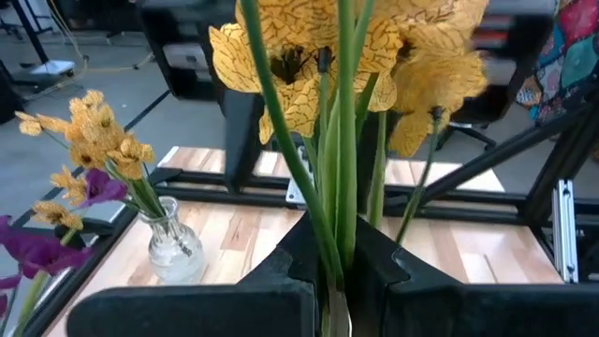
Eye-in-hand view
Distance between the spot at (429, 308) and the spot at (154, 293) please
Measure in inches.
1.4 inches

Is the spot at (355, 230) farther from the camera than the spot at (154, 293)?
yes

Which is closer to where the photo was taken from, the spot at (542, 170) or the spot at (581, 69)?
the spot at (542, 170)

Would you say the spot at (135, 124) or the spot at (429, 308) is farther from the camera?
the spot at (135, 124)

What's the depth to the spot at (188, 117)? Measure in inches.
108.6 inches

Tell me how far it is between the spot at (581, 69) and the spot at (135, 124). Measure in inches.
142.0 inches

Taking depth into account, what's the distance between the spot at (355, 230) and the spot at (188, 117)? Measure in inches.
115.0 inches

